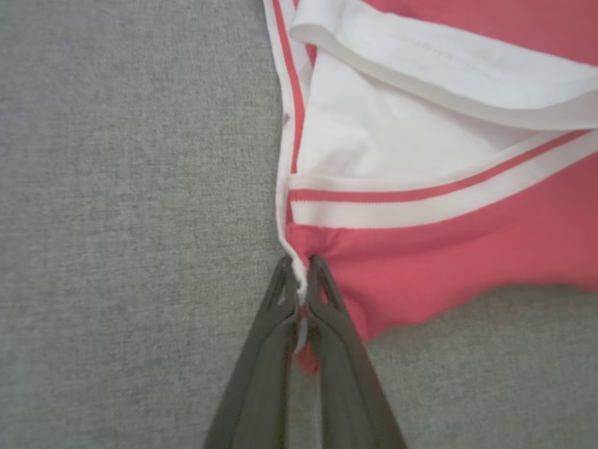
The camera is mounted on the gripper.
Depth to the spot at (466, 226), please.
11.0 cm

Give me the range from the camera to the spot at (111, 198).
10.1 cm

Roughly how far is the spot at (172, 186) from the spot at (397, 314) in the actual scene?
8.8 cm

